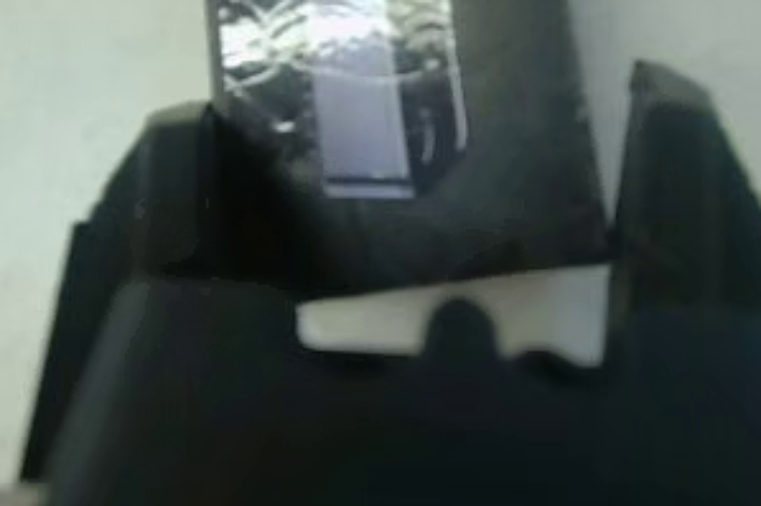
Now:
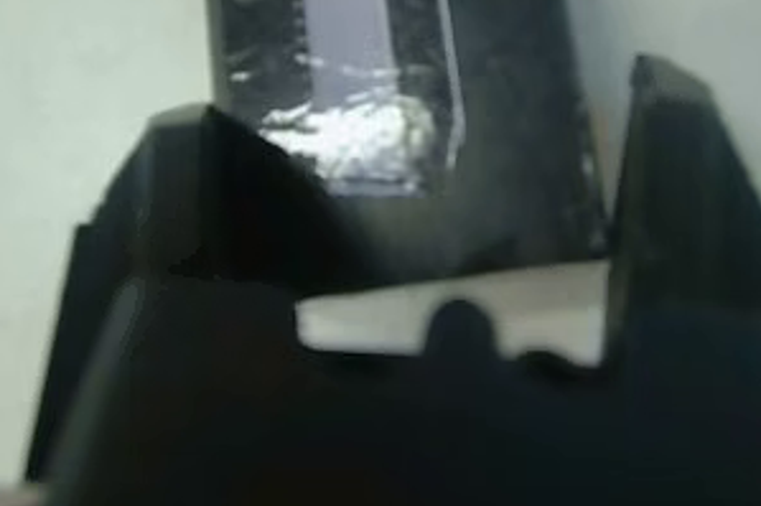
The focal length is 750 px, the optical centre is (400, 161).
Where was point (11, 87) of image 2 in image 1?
[59, 12]
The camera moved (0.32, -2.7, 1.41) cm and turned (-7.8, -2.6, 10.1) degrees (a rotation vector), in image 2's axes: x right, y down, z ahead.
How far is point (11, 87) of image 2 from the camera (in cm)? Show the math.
Match in image 1: (59, 12)
Lens distortion: small
With the camera's turn undone = (59, 12) rotated by (7.8, 2.6, -10.1) degrees = (59, -32)
Shift in y = -32 - 87 = -119 px
Pixels from centre = -32 - 161 = -193 px
Depth = (focal length * move down - pixels from centre * move ahead) / shift = (750 * (-2.7) - (-193) * 1.41) / (-119) = (-2025 - (-272.13)) / (-119) = -1752.87 / (-119) = 14.7 cm
